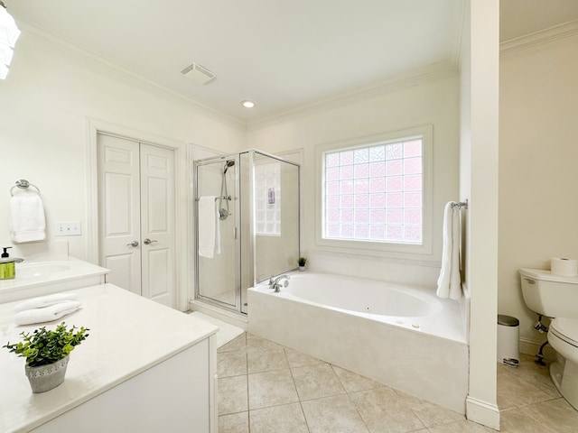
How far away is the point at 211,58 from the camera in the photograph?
2.10 m

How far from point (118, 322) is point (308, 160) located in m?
2.57

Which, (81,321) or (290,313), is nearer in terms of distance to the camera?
(81,321)

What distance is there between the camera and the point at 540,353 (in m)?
1.84

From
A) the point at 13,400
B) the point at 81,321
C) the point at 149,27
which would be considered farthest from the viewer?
the point at 149,27

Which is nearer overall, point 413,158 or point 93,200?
point 93,200

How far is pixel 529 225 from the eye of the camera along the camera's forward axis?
6.38 ft

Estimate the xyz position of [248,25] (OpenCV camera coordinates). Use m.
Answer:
(-0.30, -1.44, 1.74)

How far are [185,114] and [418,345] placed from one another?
3.23 metres

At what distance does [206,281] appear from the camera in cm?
288

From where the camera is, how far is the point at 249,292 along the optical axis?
7.79 feet

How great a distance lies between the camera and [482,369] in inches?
52.7

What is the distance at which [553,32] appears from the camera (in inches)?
71.7

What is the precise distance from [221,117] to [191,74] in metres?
0.91

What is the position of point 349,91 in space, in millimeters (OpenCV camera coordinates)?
(692, -1441, 2650)

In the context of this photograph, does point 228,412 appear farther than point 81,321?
Yes

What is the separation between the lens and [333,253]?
2859 millimetres

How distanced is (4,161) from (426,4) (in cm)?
316

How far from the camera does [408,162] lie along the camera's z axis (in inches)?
98.0

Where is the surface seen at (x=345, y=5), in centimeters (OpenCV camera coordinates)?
(39, -145, 158)

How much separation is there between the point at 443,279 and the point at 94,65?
134 inches

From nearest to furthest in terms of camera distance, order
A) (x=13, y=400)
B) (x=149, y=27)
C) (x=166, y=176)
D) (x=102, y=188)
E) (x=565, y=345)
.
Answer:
(x=13, y=400), (x=565, y=345), (x=149, y=27), (x=102, y=188), (x=166, y=176)

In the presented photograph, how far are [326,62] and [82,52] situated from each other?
213 centimetres
